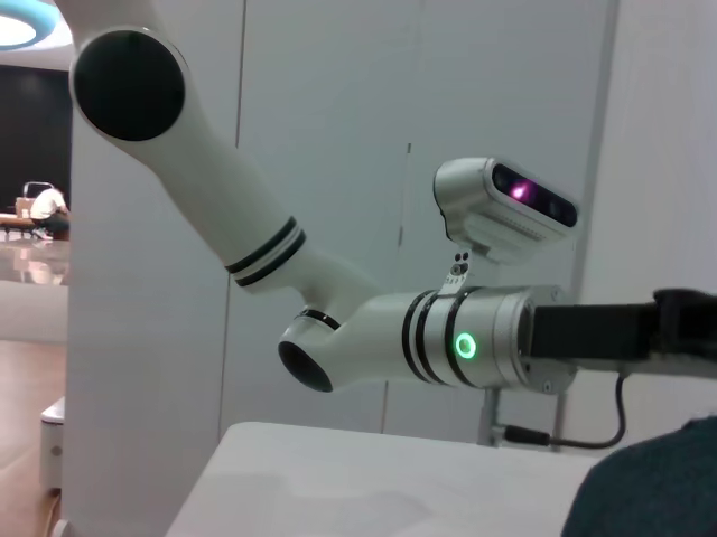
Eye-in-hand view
What is the distance between the spot at pixel column 299, row 385 and the spot at pixel column 630, row 148, measured point to point, in inches? Answer in JSON.
Answer:
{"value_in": 30}
What is the distance between the spot at pixel column 416, row 114 and the spot at pixel column 527, row 502, measured point to point, in inches? Answer in JSON.
Answer:
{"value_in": 34}
What is the distance between the spot at pixel column 555, row 255 and the spot at pixel column 694, row 25, measured point to point, in inches? Answer in JSON.
Answer:
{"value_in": 20}
Please tell me the depth of the spot at pixel column 663, row 405 as seen from the camera. Use inches. Answer in JSON.
Answer:
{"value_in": 37}
In this photo, does the spot at pixel column 527, row 502 lie less than 10 in from the point the shot was taken from? Answer in JSON.
Answer:
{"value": false}
Check whether the spot at pixel column 299, row 385 lies at a greater depth than the spot at pixel column 630, row 148. Answer in JSON.
Answer:
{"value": true}
For the spot at pixel column 694, row 25 and the spot at pixel column 555, row 255, whose distance to the camera is larger? Answer in JSON.
Answer:
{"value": "spot at pixel column 555, row 255"}
How far away does the spot at pixel column 416, row 114 sit from the point where this was shot, in inches? Answer in JSON.
Answer:
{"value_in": 52}
